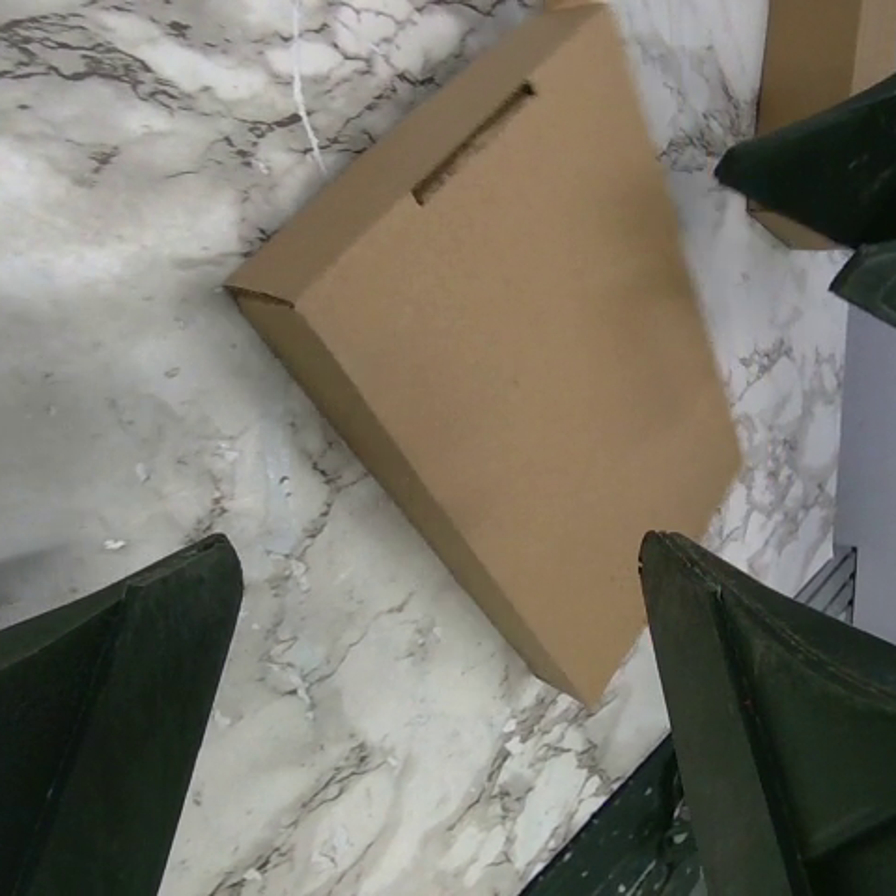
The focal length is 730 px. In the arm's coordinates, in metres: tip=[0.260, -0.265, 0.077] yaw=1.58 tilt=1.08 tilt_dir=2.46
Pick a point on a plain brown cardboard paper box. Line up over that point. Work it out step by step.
Plain brown cardboard paper box: at (478, 303)
Where the gripper would land: (253, 508)
Error right in the image ≈ 0.046 m
Error up in the image ≈ 0.054 m
Image right, in the arm's axes = (cos(yaw), sin(yaw)) = (cos(1.58), sin(1.58)) = (-0.009, 1.000)
Image up, in the arm's axes = (-sin(yaw), cos(yaw)) = (-1.000, -0.009)
Move = error right · image right + error up · image up = 0.046 · (-0.009, 1.000) + 0.054 · (-1.000, -0.009) = (-0.054, 0.046) m
Goal = tip + move = (0.260, -0.265) + (-0.054, 0.046) = (0.206, -0.219) m
Distance to move = √((-0.054)² + 0.046²) = 0.071 m
Lined up to begin with (within 0.02 m)? 0.071 ≥ 0.02, so no
